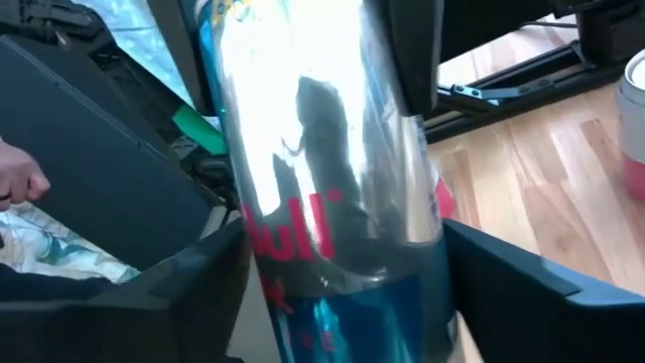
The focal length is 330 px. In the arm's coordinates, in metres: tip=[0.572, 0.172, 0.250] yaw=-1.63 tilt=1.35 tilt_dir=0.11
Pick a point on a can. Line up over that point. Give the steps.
Can: at (335, 183)
Where the gripper would land: (353, 235)
Gap right in the picture: about 0.016 m, after correcting for the viewing angle (in raw pixels, the point is left of the landing spot)
Gap up in the picture: about -0.022 m, after correcting for the viewing angle (in raw pixels, the point is above the landing spot)
Picture right, in the arm's axes = (cos(yaw), sin(yaw)) = (cos(-1.63), sin(-1.63)) = (-0.059, -0.998)
Picture up, in the arm's axes = (-sin(yaw), cos(yaw)) = (0.998, -0.059)
Move = gap right * picture right + gap up * picture up = 0.016 * (-0.059, -0.998) + (-0.022) * (0.998, -0.059) = (-0.023, -0.015) m
New position = tip + move = (0.572, 0.172) + (-0.023, -0.015) = (0.549, 0.157) m
Distance to move = sqrt((-0.023)^2 + (-0.015)^2) = 0.027 m
Lined up before moving (within 0.02 m)? 0.027 >= 0.02, so no
